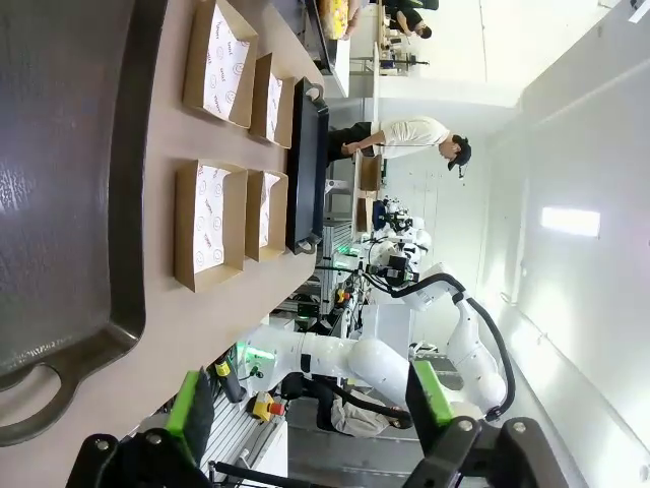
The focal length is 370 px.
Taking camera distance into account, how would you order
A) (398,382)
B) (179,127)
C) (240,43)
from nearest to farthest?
(179,127)
(240,43)
(398,382)

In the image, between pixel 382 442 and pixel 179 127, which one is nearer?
pixel 179 127

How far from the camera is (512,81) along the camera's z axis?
3.573 m

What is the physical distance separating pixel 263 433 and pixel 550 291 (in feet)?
9.922

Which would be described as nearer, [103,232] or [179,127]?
[103,232]

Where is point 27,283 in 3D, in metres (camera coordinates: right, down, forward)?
(-0.201, 0.022, 0.198)

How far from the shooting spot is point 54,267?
0.223 meters

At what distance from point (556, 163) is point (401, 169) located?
2.123m

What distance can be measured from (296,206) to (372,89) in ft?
11.650

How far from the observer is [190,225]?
385 mm

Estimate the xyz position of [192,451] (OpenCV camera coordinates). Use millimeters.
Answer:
(-38, 60, 95)

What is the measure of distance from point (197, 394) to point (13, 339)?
0.182 meters

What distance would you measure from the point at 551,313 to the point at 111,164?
141.91 inches

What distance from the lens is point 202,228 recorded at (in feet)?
1.475

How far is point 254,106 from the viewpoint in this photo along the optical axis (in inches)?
21.80

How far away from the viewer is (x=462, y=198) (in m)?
4.583

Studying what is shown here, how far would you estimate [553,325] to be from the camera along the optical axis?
2881mm

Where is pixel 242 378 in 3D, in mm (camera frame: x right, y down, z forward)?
(-198, 331, 907)

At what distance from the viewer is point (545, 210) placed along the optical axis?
313.5cm

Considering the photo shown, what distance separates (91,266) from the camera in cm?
26.3

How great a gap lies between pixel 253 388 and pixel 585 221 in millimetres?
2833

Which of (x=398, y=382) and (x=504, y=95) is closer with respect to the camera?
(x=398, y=382)

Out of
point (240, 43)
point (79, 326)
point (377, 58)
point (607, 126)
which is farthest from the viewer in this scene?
point (377, 58)
